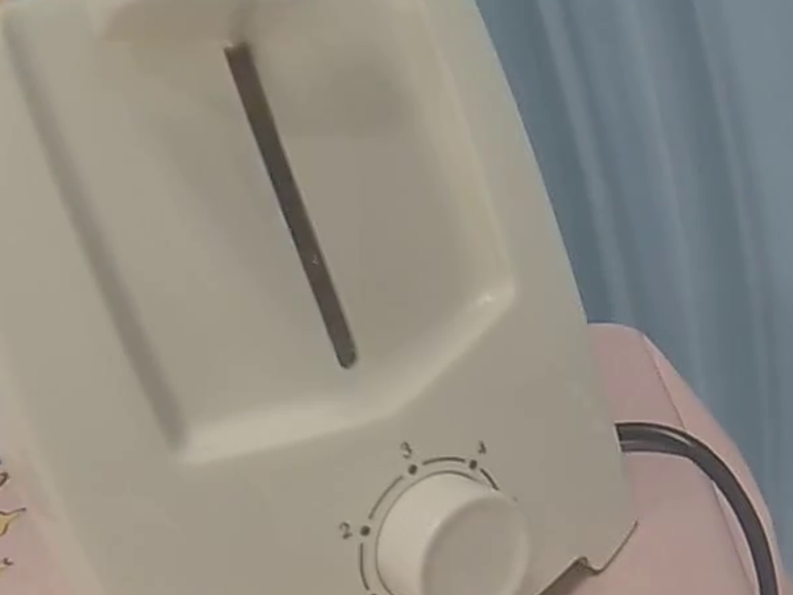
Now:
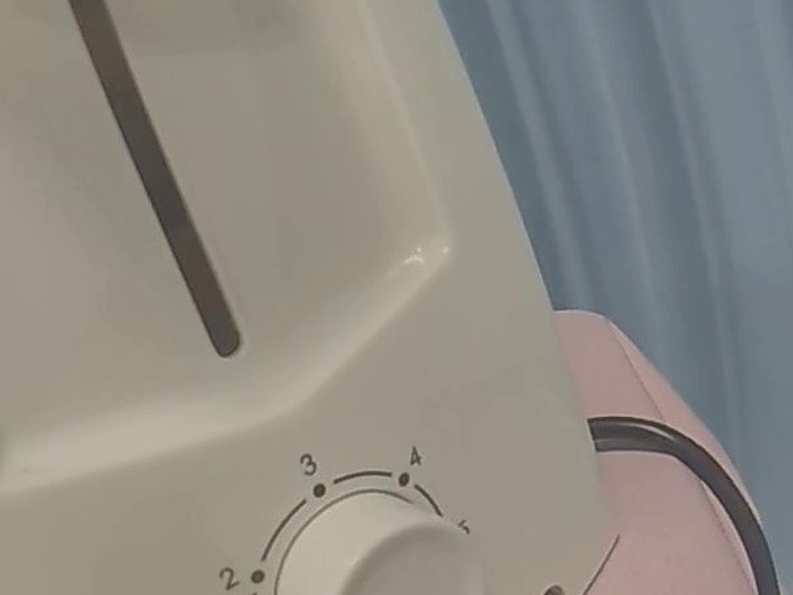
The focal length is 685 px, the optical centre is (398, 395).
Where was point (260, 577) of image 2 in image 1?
[367, 531]
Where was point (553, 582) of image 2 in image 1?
[581, 554]
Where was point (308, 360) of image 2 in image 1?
[408, 374]
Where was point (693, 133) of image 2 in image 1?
[737, 147]
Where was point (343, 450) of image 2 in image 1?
[431, 440]
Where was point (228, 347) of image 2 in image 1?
[348, 361]
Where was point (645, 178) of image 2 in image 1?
[689, 189]
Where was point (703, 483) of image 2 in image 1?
[714, 484]
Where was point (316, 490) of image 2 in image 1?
[410, 468]
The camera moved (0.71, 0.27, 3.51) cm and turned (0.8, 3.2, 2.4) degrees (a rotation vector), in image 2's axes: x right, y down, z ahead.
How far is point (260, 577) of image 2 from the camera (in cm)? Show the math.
In image 1: (367, 531)
Lens distortion: small
With the camera's turn undone = (367, 531) rotated by (-0.8, -3.2, -2.4) degrees = (334, 544)
Shift in x = 334 - 260 = 74 px
Pixels from centre = 334 - 398 = -64 px
Depth = (focal length · move right - pixels from centre · move ahead) / shift = (685 · 0.71 - (-64) · 3.51) / 74 = (486.35 - (-224.64)) / 74 = 710.99 / 74 = 9.6 cm
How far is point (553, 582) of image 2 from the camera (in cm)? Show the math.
In image 1: (581, 554)
Lens distortion: small
With the camera's turn undone = (581, 554) rotated by (-0.8, -3.2, -2.4) degrees = (548, 555)
Shift in y = 555 - 582 = -27 px
Pixels from centre = 555 - 395 = 160 px
Depth = (focal length · move down - pixels from centre · move ahead) / shift = (685 · 0.27 - 160 · 3.51) / (-27) = (184.95 - 561.6) / (-27) = -376.65 / (-27) = 13.9 cm
